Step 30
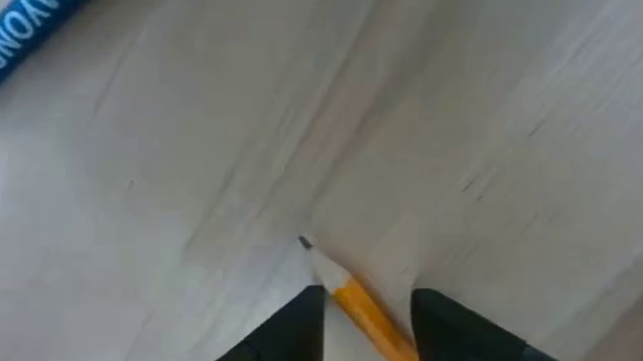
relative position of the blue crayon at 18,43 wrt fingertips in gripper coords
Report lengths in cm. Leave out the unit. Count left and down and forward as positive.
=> 7.5, -6.1, -0.2
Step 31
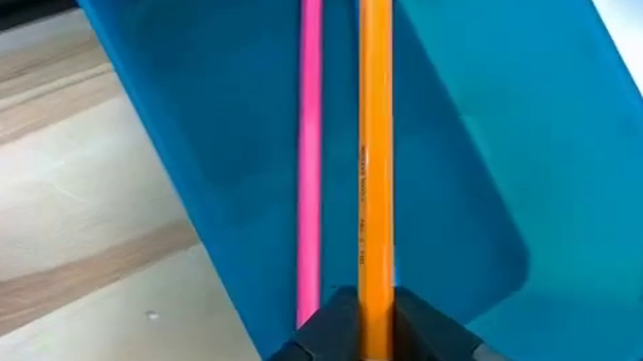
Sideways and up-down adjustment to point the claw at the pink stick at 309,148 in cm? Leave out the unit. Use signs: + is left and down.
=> 2.1, -2.9
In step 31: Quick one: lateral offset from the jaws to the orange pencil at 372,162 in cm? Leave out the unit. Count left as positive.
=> 0.3
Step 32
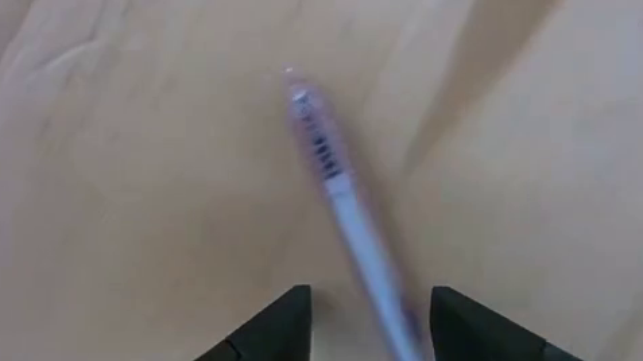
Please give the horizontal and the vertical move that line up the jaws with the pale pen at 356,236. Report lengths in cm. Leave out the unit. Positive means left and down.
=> 0.6, -1.7
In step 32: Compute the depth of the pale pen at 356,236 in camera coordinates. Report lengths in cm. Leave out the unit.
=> 10.9
